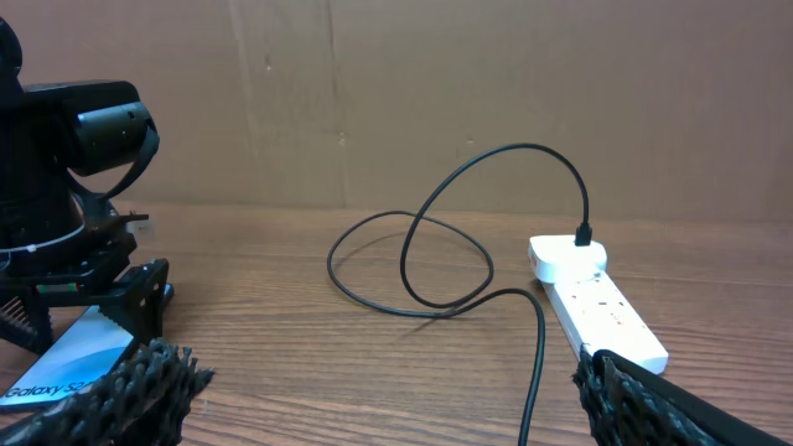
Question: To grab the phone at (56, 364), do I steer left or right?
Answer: left

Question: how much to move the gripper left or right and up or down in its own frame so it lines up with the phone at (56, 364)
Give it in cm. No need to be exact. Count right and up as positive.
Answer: (-29, -18)

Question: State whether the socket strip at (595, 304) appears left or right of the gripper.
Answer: right

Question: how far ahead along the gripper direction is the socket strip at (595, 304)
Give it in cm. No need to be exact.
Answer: 23

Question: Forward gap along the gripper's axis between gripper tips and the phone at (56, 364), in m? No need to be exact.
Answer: 0.19

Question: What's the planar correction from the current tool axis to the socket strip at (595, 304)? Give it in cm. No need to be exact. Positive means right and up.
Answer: (18, -15)

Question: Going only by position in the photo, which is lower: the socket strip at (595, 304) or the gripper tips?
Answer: the gripper tips

